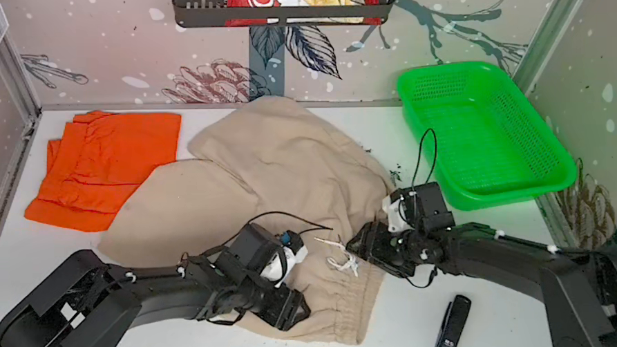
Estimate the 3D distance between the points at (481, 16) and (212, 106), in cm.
64.7
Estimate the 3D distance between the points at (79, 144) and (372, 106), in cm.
71.1
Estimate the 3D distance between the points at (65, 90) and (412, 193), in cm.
86.5
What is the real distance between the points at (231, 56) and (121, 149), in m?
0.334
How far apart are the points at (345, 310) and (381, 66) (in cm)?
59.2
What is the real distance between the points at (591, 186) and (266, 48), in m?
0.726
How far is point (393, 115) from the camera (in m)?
1.216
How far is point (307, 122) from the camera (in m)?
1.194
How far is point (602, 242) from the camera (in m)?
0.965
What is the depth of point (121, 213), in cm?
99.0
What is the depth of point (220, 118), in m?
1.204
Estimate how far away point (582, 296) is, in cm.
48.2
